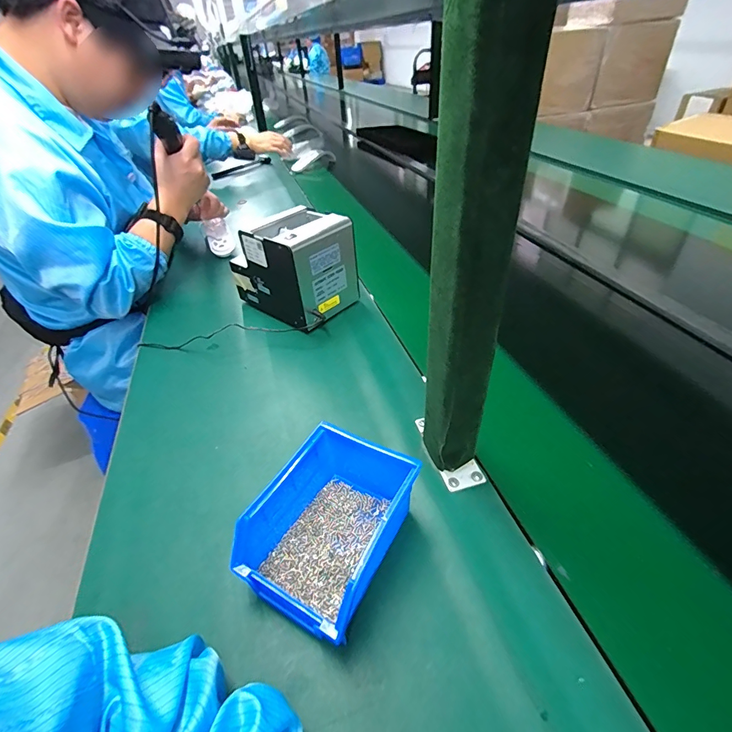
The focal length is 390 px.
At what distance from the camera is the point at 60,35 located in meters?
0.608

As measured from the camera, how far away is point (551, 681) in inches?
10.84

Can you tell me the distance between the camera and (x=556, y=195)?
2.320 m

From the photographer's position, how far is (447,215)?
26.3 centimetres

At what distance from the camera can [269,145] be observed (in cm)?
135.2

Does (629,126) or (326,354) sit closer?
(326,354)

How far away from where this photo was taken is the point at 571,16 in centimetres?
196.2

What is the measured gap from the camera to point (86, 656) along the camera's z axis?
0.227m

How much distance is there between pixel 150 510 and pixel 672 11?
2890 millimetres

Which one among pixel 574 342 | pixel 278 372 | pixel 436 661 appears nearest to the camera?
pixel 436 661

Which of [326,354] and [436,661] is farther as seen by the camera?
[326,354]

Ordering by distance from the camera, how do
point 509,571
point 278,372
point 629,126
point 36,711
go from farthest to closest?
point 629,126 > point 278,372 > point 509,571 > point 36,711

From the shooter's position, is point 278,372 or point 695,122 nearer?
point 278,372

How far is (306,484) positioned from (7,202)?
0.592 m

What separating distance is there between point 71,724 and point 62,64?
837 mm

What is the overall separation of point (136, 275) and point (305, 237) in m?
0.322

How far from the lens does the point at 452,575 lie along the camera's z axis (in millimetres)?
334

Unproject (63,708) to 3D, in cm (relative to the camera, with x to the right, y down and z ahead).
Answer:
(-15.1, 17.1, 19.6)

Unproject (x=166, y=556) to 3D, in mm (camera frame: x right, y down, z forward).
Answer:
(-184, 177, 363)

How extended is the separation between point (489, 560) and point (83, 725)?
0.290m

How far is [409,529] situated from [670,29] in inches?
109.57

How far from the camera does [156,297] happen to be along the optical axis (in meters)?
0.755

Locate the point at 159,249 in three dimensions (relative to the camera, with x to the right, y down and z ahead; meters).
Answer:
(-0.350, -0.198, 0.665)
